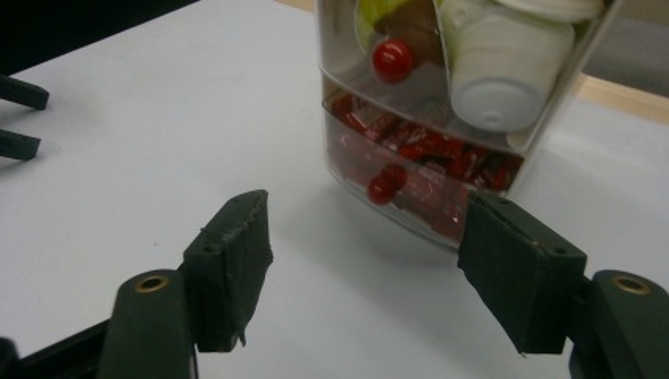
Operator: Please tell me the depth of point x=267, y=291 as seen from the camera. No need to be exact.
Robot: I'd estimate 0.22 m.
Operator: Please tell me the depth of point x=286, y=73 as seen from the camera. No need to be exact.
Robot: I'd estimate 0.39 m.
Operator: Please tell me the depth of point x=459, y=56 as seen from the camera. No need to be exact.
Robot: I'd estimate 0.14 m.
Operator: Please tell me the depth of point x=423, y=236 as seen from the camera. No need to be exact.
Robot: I'd estimate 0.25 m.
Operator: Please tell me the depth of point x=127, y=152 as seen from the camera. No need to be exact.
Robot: I'd estimate 0.31 m.
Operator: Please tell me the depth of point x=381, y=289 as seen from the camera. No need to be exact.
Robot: I'd estimate 0.22 m.
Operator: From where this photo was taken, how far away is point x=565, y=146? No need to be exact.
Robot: Looks like 0.30 m.
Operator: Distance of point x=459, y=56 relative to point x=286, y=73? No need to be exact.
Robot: Close to 0.28 m.
